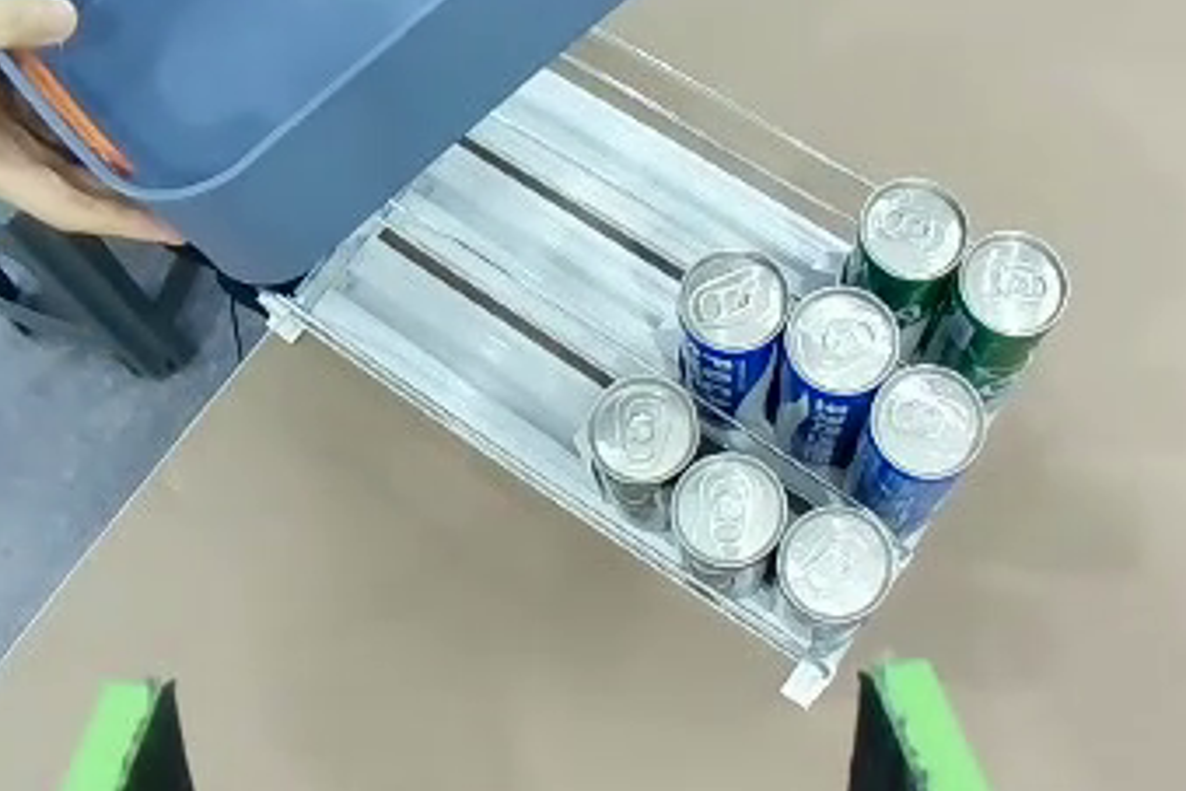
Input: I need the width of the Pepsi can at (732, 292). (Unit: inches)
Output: ~1.7 in
